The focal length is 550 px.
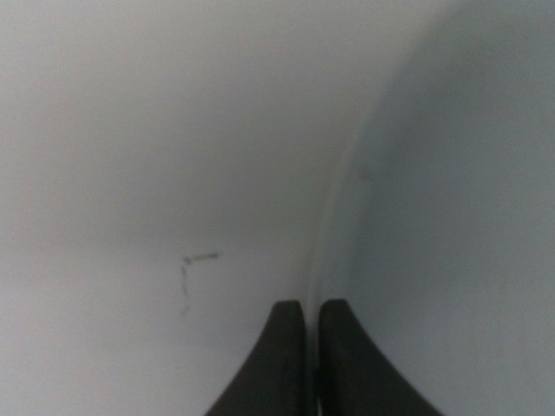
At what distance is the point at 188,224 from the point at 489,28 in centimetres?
9.2

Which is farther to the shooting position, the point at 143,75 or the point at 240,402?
the point at 143,75

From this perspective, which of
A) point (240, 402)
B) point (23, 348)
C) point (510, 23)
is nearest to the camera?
point (240, 402)

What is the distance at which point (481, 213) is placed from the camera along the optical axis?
0.140 meters

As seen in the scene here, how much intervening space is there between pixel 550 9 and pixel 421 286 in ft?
0.270

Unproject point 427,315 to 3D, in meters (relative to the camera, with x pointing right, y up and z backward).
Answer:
(0.038, -0.027, -0.137)

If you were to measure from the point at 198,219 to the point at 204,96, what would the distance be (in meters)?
0.030

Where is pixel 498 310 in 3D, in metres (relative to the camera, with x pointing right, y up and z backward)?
(0.058, -0.027, -0.142)

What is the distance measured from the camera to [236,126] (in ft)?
0.439

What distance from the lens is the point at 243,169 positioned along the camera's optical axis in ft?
0.439

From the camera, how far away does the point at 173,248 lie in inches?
5.09

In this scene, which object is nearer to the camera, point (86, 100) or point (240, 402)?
point (240, 402)

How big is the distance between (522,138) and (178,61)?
0.297 ft

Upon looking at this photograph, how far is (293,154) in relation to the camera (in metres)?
0.136

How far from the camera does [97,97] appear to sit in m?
0.128

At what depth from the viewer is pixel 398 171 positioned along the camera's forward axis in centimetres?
13.6

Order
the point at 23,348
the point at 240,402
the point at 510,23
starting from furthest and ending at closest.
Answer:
the point at 510,23
the point at 23,348
the point at 240,402

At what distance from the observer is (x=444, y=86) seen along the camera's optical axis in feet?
0.454

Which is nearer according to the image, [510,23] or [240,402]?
[240,402]

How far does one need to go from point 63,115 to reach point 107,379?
0.060 m

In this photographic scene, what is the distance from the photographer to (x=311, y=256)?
135 mm

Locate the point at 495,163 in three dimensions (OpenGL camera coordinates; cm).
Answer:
(5.7, 1.2, -14.1)

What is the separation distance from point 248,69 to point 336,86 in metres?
0.023
